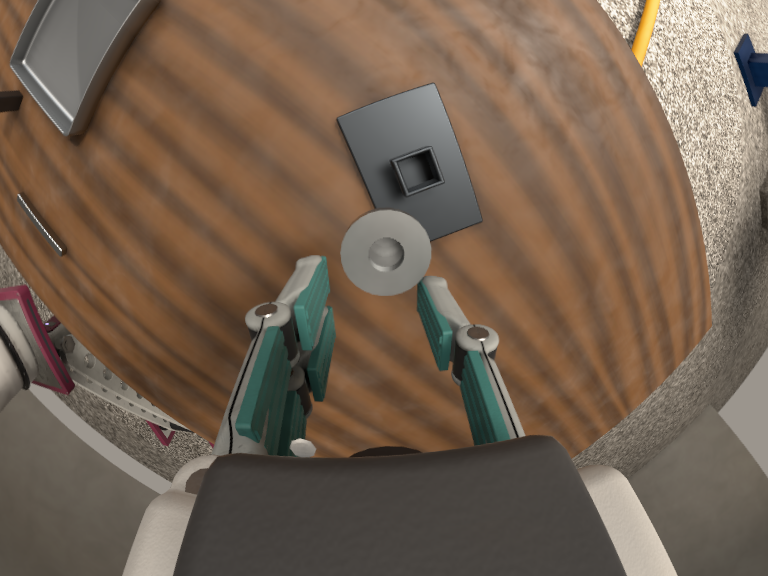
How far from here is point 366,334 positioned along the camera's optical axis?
0.290m

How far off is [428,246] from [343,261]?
0.124 ft

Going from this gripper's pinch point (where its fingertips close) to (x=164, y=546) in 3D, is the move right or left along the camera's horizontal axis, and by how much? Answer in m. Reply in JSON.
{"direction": "left", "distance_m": 0.027}

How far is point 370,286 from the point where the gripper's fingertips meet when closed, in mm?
15

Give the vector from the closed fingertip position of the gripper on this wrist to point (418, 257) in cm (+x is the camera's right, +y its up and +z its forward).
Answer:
(1.9, 2.5, 0.3)

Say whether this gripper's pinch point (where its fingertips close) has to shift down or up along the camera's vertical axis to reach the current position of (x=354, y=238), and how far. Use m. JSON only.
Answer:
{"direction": "up", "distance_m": 0.033}

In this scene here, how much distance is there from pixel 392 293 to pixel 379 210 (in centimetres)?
3.9

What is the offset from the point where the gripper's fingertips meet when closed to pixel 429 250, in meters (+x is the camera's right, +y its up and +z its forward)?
(0.024, 0.028, 0.002)

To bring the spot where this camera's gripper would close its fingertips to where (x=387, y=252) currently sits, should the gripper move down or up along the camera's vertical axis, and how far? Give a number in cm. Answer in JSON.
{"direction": "up", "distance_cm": 2.8}

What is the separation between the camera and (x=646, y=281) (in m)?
0.283

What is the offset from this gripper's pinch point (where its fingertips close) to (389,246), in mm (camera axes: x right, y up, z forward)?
(6, 30, 6)

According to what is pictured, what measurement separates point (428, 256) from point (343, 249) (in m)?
0.038

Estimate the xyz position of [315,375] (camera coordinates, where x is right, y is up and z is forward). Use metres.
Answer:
(-0.025, -0.032, 0.108)

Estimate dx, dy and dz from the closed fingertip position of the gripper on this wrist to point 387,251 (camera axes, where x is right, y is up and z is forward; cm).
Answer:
(0.5, 2.8, 0.7)

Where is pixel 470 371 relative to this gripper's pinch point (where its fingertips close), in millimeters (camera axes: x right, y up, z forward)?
(30, -13, -46)

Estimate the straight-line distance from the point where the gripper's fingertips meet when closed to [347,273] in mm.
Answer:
22

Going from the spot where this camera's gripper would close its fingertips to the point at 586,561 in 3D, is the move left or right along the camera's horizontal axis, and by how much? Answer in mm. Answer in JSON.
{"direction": "right", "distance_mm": 17}

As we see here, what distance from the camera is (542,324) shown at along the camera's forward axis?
0.298 meters

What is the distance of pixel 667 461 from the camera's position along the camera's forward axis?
7.567ft

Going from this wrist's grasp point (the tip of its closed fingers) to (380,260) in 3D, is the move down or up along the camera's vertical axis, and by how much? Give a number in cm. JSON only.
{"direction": "up", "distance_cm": 2.4}
